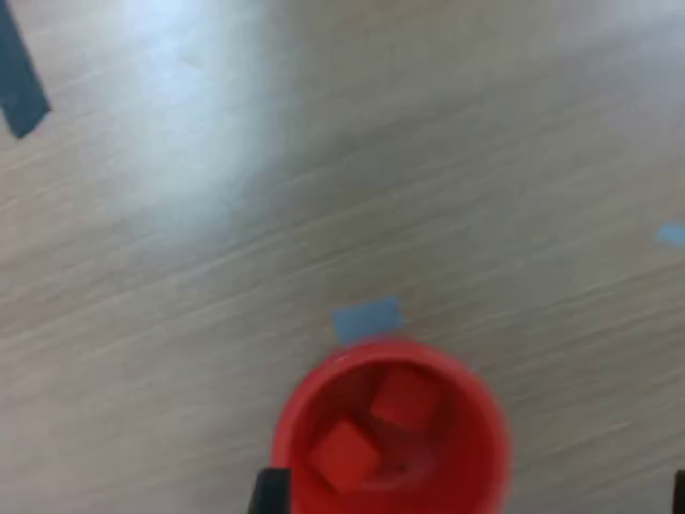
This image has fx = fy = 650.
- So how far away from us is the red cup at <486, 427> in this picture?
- 26.5 cm
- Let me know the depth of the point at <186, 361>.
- 33.3 cm
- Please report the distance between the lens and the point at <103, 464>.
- 33.7 cm
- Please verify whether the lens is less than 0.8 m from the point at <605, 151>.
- yes
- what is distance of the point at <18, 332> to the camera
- 33.1 cm
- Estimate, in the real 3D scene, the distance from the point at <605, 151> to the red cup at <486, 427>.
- 15.2 cm
